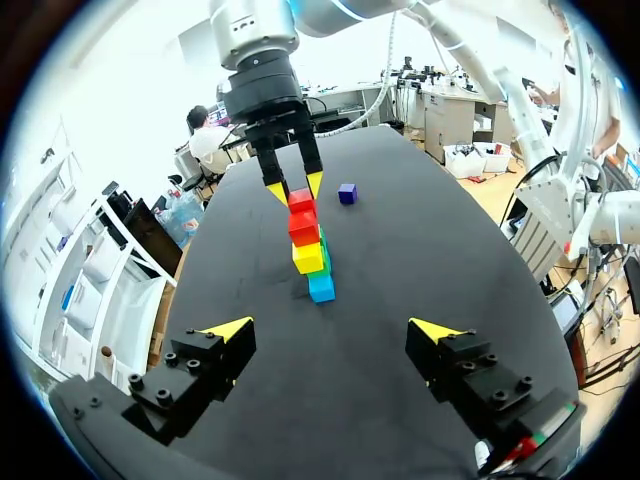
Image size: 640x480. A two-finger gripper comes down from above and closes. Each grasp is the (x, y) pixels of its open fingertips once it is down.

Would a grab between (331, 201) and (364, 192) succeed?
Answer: Yes

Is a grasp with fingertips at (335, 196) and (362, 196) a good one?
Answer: Yes

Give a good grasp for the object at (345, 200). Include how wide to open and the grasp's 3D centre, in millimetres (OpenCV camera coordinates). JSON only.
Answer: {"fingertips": [[336, 196], [360, 197]], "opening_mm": 53, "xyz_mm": [40, -101, 440]}

